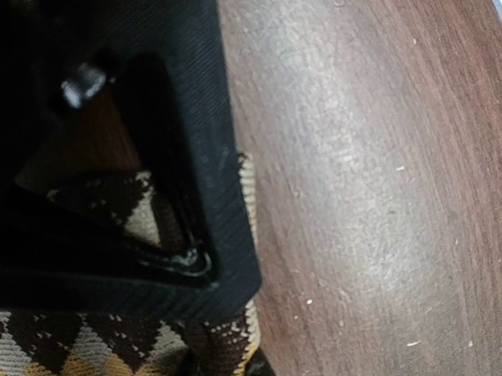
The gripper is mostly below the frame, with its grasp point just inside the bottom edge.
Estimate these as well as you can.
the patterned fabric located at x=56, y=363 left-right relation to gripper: Left
